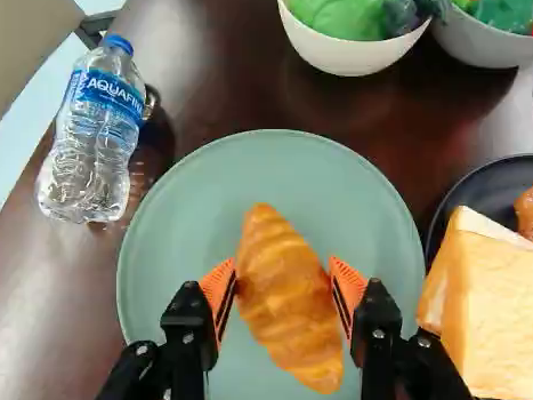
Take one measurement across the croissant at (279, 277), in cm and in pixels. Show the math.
Actual span ≈ 13.0 cm
Opposite edges: (264, 204), (302, 384)
Span in pixels = √((302 − 264)² + (384 − 204)²) = 184 px
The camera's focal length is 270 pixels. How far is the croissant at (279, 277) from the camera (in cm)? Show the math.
Depth = focal length × actual span ÷ span in pixels = 270 × 13.0 ÷ 184 = 19.1 cm
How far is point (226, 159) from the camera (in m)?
0.266
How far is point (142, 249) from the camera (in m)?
0.235
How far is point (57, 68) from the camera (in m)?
1.210
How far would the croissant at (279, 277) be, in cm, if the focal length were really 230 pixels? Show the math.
Depth = focal length × actual span ÷ span in pixels = 230 × 13.0 ÷ 184 = 16.2 cm
